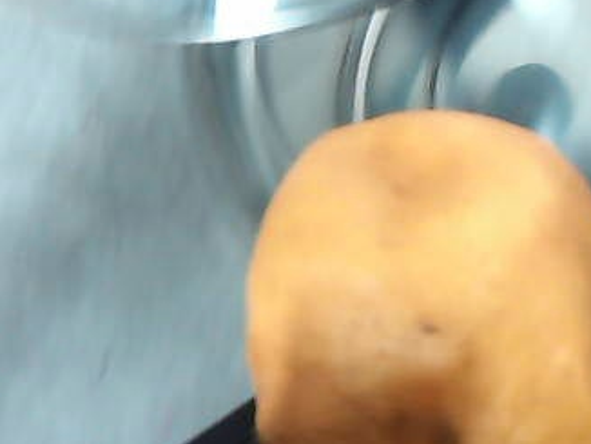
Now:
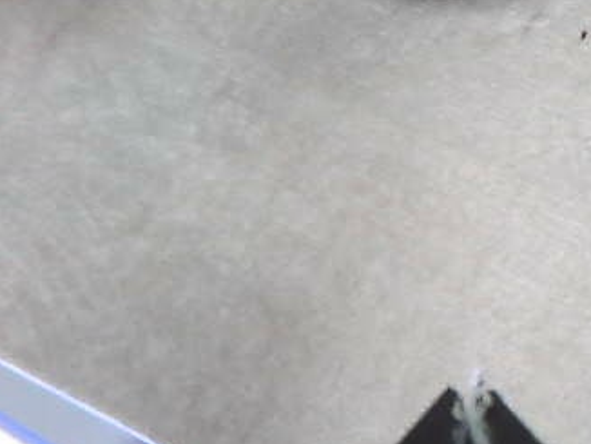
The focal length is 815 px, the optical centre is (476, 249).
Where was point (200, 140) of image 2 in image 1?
out of view
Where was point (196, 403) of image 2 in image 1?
out of view
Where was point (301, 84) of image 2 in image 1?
out of view
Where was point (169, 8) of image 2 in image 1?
hidden
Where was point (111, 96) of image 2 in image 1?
out of view
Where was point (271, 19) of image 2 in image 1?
hidden
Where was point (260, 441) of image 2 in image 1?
out of view
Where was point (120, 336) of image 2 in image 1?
out of view
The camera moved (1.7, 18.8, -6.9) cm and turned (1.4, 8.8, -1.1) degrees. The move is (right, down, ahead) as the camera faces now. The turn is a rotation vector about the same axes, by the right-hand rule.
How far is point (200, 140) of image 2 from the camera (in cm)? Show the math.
In image 1: out of view, so can't triangulate
Estimated depth ≈ 39.0 cm
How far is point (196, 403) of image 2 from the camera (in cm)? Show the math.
In image 1: out of view, so can't triangulate
Estimated depth ≈ 35.9 cm
